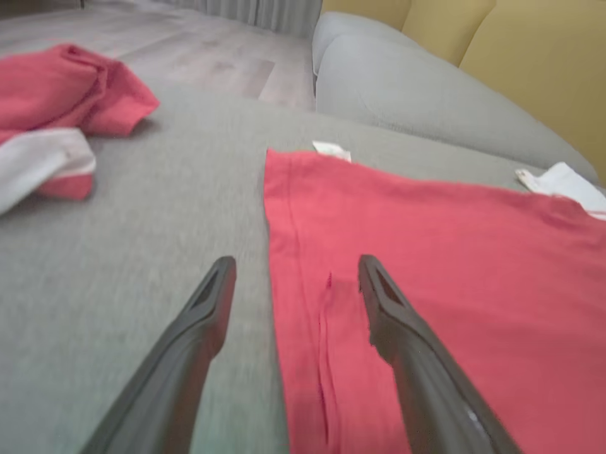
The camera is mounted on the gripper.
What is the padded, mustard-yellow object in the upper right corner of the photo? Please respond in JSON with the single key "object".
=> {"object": "cushion"}
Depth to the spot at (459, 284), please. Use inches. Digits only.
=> 7.0
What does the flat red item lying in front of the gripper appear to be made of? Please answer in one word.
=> Fabric
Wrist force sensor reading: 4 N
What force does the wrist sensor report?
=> The wrist sensor reports a force of 4 N.
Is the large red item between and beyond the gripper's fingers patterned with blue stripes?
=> No, the large red item does not have blue stripes.
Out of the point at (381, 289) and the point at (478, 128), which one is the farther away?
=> point at (478, 128)
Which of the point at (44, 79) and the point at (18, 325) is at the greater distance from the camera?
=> point at (44, 79)
